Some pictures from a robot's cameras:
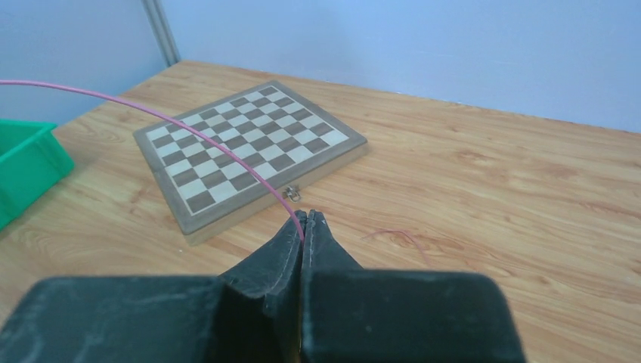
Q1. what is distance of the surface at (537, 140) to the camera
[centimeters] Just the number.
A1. 50.0

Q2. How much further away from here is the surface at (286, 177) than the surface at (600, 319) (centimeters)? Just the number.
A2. 14.2

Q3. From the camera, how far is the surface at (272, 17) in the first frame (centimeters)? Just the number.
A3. 66.6

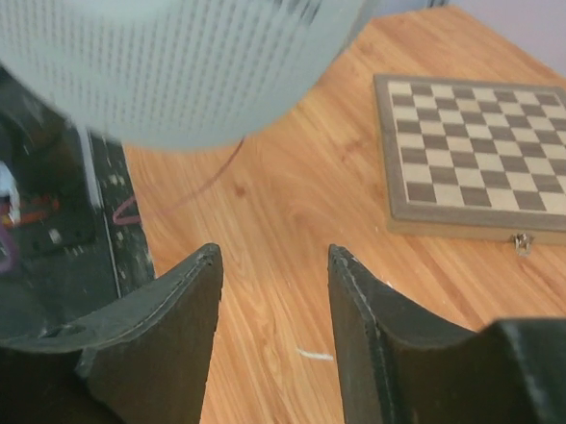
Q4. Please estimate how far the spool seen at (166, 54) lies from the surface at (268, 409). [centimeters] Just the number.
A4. 28.5

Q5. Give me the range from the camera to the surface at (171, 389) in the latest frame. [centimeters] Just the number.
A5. 8.7

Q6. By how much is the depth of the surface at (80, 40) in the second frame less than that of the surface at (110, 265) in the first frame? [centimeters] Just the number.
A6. 21.8

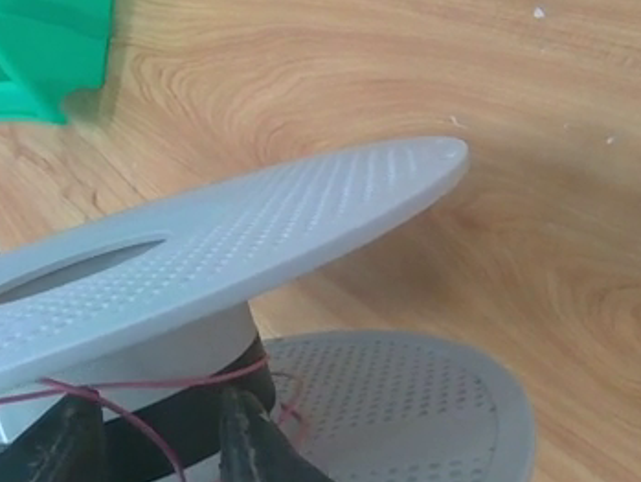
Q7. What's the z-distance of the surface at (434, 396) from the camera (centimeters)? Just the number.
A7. 19.3

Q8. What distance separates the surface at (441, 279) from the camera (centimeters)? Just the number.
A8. 27.3

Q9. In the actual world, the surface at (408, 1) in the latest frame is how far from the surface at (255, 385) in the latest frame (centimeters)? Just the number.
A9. 16.7

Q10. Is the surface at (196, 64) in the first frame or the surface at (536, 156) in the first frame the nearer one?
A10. surface at (536, 156) in the first frame

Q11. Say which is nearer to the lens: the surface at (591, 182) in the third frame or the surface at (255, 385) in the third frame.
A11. surface at (255, 385) in the third frame

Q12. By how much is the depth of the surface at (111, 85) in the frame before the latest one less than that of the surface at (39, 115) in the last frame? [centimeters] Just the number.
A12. 25.7

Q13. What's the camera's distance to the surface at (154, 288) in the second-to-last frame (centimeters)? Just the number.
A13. 10.2

